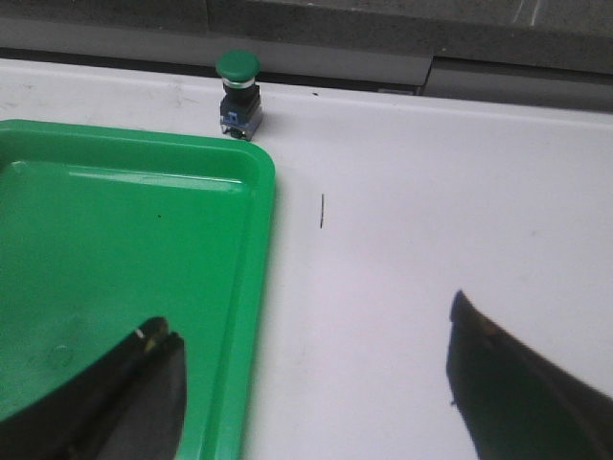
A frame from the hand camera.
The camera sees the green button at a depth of 15.9 in.
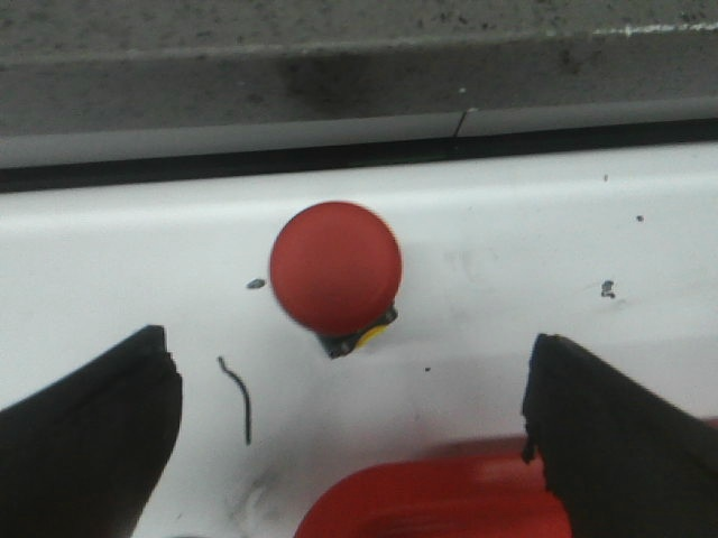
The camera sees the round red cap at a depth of 6.1 in.
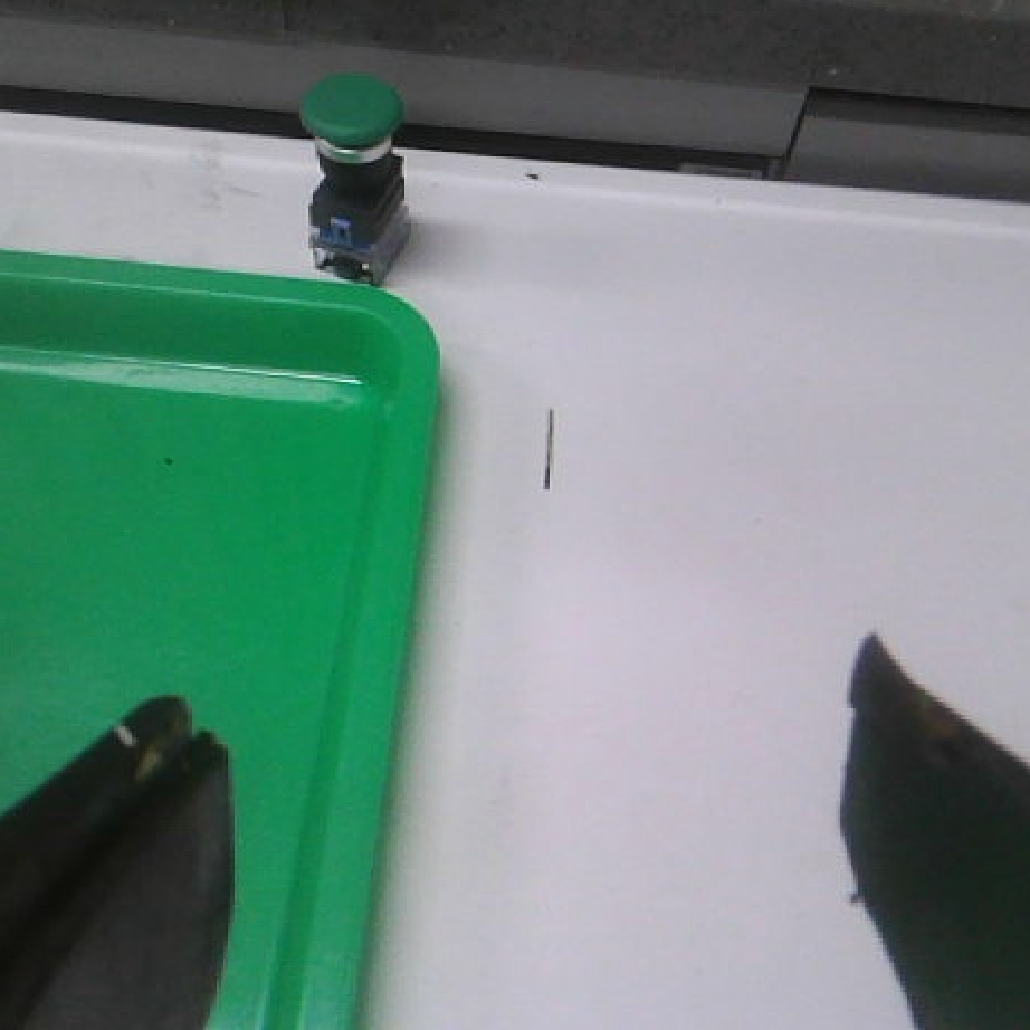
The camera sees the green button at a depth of 15.9 in.
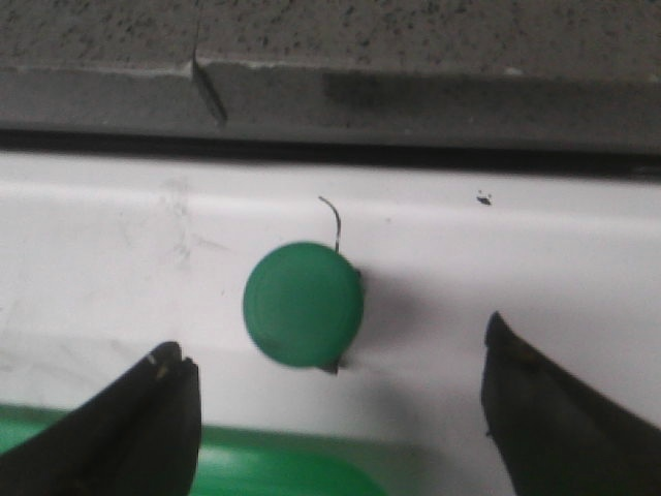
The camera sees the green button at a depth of 6.2 in.
